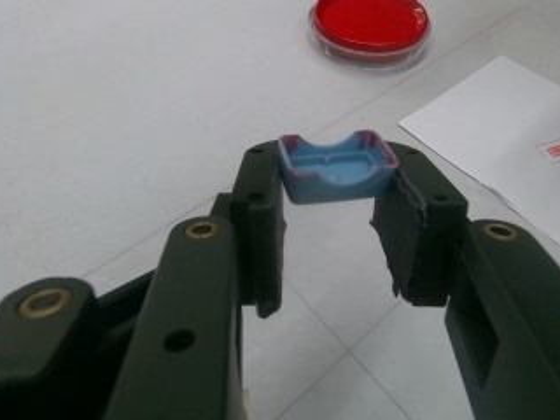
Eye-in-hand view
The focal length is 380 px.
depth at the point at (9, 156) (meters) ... 0.200
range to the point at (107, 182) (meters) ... 0.189
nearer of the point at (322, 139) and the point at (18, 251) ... point at (18, 251)
